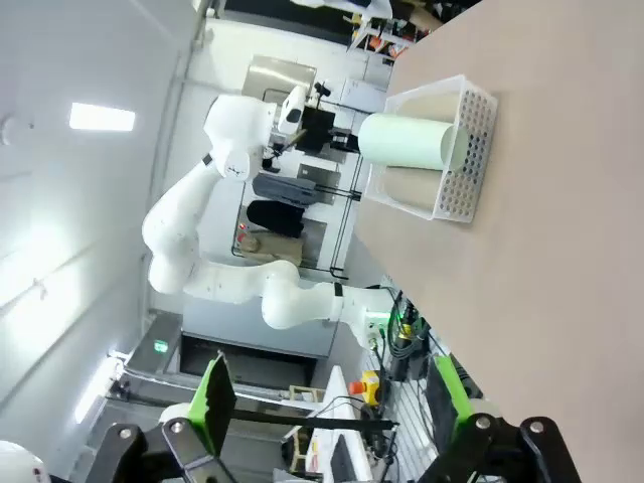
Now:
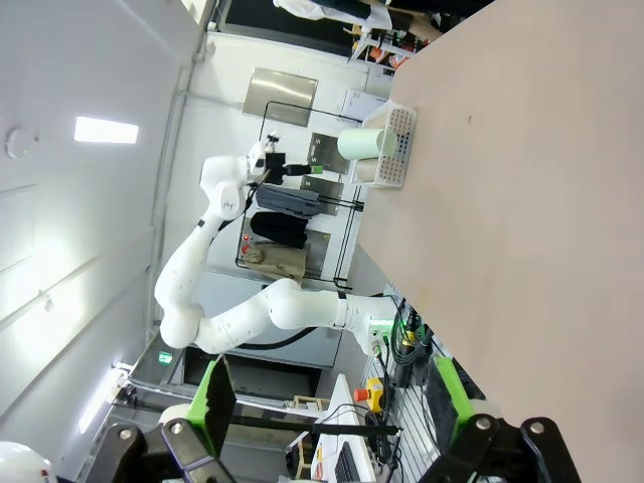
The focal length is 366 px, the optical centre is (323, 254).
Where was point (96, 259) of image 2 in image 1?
[89, 248]
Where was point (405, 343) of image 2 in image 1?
[401, 336]
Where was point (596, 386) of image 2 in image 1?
[601, 391]
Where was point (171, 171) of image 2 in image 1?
[168, 159]
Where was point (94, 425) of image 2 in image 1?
[90, 415]
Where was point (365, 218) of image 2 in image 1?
[362, 209]
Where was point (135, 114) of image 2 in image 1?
[132, 100]
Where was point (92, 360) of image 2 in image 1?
[87, 349]
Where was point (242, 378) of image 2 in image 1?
[237, 367]
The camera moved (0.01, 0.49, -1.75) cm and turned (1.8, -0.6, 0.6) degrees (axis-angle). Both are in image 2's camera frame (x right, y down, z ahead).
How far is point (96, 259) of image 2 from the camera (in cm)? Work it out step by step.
Same point in image 1: (89, 248)
Lens distortion: too large to triangulate
Depth ≈ 249.9 cm
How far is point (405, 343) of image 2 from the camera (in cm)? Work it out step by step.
Same point in image 1: (401, 336)
Lens distortion: small
Corrected for the turn = (401, 336) rotated by (-1.8, 0.6, -0.6) degrees = (407, 348)
Shift in y = 348 - 343 = 5 px, too small to triangulate
Depth ≈ 93.2 cm
